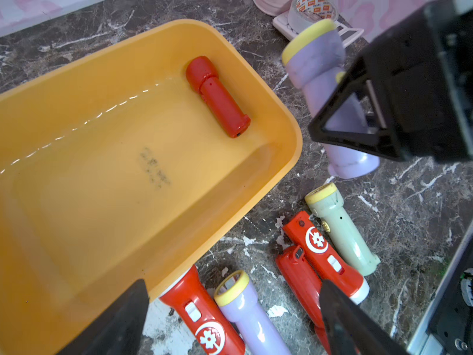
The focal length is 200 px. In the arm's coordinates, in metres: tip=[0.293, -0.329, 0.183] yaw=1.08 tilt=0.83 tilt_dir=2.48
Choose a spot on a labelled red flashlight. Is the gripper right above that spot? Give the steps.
Labelled red flashlight: pixel (202, 75)
Spot straight below the gripper: (209, 265)
Error right in the picture: about -0.022 m
Error up in the picture: about 0.247 m
Picture right, in the arm's axes = (cos(yaw), sin(yaw)) = (cos(1.08), sin(1.08)) = (0.471, 0.882)
Picture up, in the arm's axes = (-sin(yaw), cos(yaw)) = (-0.882, 0.471)
Move = error right * picture right + error up * picture up = -0.022 * (0.471, 0.882) + 0.247 * (-0.882, 0.471) = (-0.228, 0.097) m
Target = tip + move = (0.293, -0.329) + (-0.228, 0.097) = (0.065, -0.232) m
Distance to move = sqrt((-0.228)^2 + 0.097^2) = 0.248 m
Lined up (within 0.02 m)? 0.248 >= 0.02, so no
